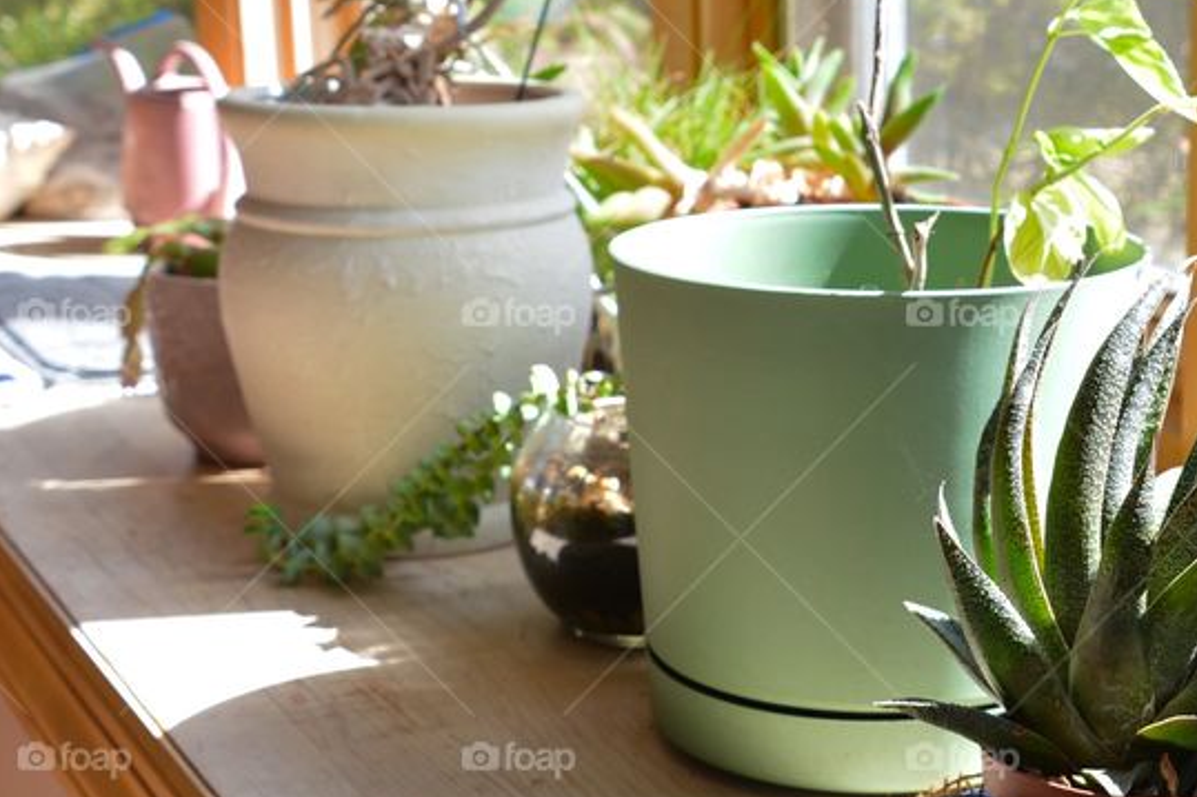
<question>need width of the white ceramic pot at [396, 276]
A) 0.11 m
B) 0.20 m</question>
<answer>B) 0.20 m</answer>
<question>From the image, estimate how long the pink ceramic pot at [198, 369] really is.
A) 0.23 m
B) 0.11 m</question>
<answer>B) 0.11 m</answer>
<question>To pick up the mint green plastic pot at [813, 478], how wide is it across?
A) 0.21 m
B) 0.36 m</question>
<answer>A) 0.21 m</answer>
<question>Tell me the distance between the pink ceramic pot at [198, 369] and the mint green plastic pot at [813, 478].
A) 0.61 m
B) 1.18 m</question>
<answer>A) 0.61 m</answer>
